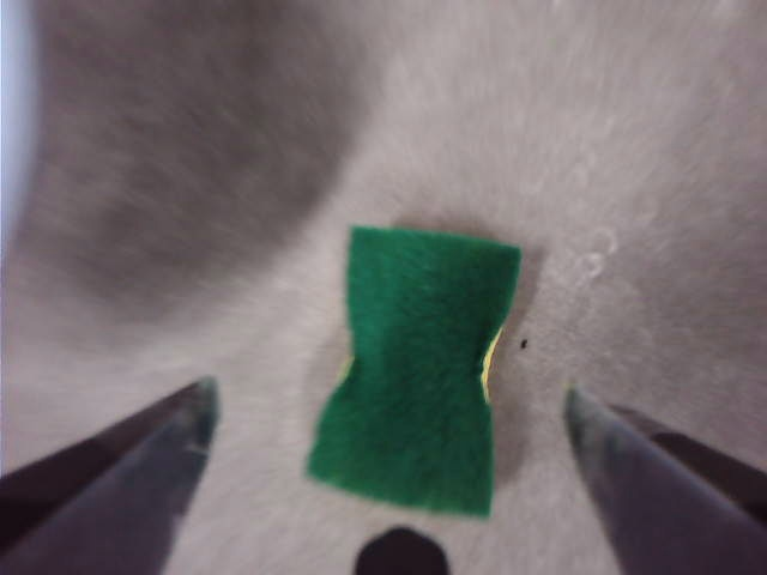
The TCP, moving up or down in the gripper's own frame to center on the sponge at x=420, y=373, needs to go 0.030 m down.
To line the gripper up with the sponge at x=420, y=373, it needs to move 0.010 m to the right.
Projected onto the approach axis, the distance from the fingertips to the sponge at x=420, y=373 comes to 0.059 m.
